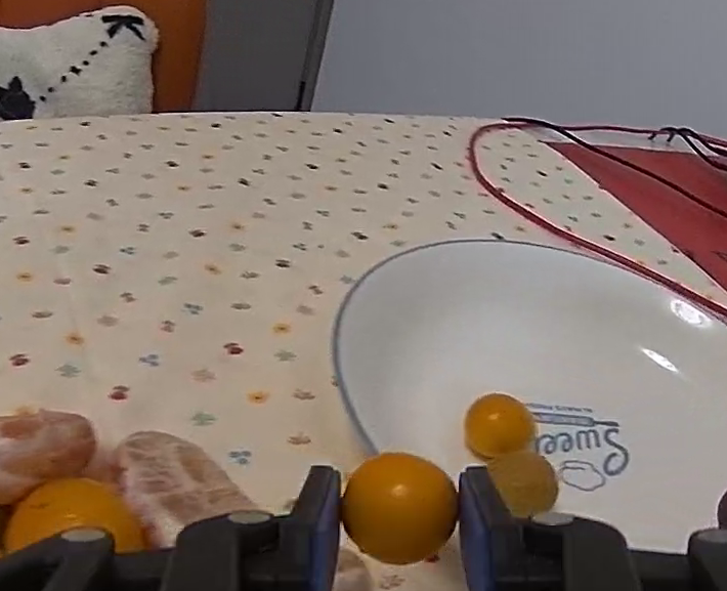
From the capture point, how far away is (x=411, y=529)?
138 mm

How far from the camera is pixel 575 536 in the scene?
0.321 ft

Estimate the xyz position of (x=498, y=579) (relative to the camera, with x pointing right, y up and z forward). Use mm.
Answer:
(19, -40, 101)

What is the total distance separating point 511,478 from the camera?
0.238 meters

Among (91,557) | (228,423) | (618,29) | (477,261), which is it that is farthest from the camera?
(618,29)

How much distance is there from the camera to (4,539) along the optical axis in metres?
0.184

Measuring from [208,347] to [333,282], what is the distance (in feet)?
0.270

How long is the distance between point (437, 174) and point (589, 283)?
0.176 m

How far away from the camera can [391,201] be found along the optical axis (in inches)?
17.78

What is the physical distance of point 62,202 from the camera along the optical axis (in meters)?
0.379

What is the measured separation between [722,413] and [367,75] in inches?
63.47

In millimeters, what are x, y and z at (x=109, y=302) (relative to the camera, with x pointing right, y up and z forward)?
(-110, -3, 317)

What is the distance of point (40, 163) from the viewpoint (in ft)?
1.339

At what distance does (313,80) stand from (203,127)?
1.639 m

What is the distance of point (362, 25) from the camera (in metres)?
1.802

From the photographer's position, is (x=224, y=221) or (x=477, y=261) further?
(x=224, y=221)

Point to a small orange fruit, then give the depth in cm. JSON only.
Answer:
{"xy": [399, 507], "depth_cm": 13.8}

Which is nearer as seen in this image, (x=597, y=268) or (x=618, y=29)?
(x=597, y=268)

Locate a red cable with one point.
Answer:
[517,207]

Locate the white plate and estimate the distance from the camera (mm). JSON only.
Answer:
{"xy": [619, 328], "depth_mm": 344}
